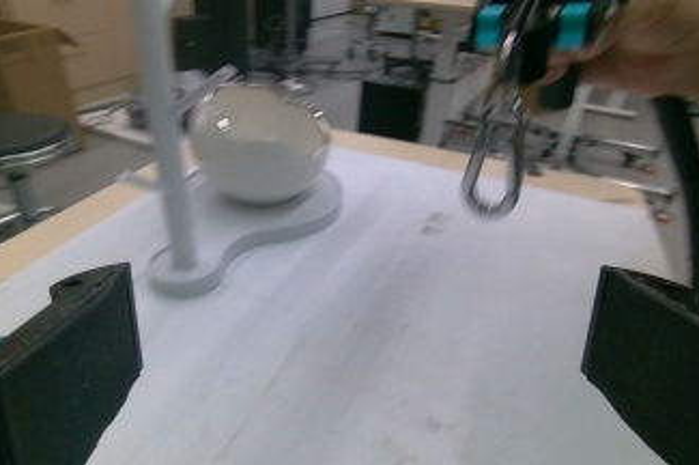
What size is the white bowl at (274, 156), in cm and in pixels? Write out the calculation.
Actual size ~ 12.4 cm
Edges: (189, 127), (322, 160)
Size in pixels = sqrt((322 - 189)**2 + (160 - 127)**2) = 137 px
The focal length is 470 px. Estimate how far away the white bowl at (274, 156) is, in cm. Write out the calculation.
Depth = focal length * actual size / size in pixels = 470 * 12.4 / 137 = 42.5 cm
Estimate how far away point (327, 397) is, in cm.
29.0
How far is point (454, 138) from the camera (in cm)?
252.7
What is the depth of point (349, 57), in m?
3.95
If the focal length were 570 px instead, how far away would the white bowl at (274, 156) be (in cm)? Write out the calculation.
Depth = focal length * actual size / size in pixels = 570 * 12.4 / 137 = 51.6 cm
